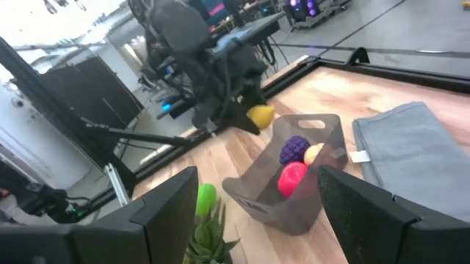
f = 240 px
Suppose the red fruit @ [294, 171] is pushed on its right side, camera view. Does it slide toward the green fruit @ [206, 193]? yes
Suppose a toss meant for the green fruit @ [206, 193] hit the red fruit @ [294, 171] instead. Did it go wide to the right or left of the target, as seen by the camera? right
